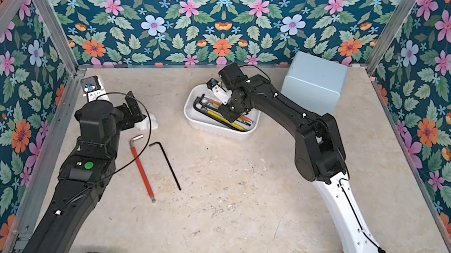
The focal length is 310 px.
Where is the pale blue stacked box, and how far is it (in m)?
(318, 83), 0.957 m
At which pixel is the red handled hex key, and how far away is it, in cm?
(133, 149), 100.0 cm
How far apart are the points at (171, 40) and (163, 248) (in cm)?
71.0
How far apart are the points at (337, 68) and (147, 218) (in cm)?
74.3
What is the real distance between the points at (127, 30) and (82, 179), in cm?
71.4
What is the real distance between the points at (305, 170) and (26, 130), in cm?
84.0
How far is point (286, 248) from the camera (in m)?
0.817
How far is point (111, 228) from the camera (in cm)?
85.0
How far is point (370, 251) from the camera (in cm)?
65.8
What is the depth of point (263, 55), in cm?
123.0
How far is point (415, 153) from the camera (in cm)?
101.7
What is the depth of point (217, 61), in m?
1.251
